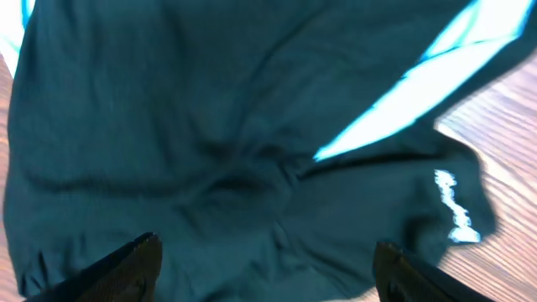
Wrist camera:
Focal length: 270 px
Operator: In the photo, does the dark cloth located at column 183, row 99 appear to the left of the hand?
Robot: yes
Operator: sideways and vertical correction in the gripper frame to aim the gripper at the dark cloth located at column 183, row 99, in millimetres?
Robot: left by 57 millimetres, then up by 24 millimetres
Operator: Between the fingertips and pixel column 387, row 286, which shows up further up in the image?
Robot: the fingertips
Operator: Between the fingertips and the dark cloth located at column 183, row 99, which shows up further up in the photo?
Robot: the dark cloth located at column 183, row 99
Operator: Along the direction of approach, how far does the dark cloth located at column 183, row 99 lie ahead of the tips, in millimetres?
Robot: 107 millimetres
